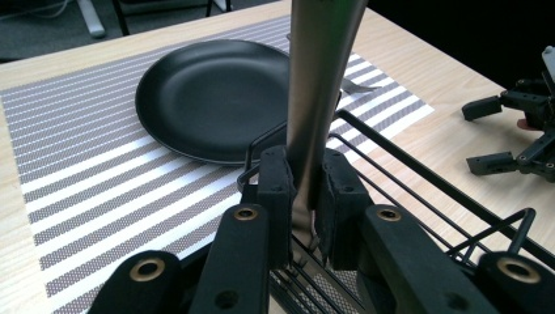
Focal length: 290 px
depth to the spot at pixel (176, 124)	0.306 m
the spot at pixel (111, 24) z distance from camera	1.575 m
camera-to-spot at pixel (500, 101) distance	0.350 m
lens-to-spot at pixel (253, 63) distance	0.381 m
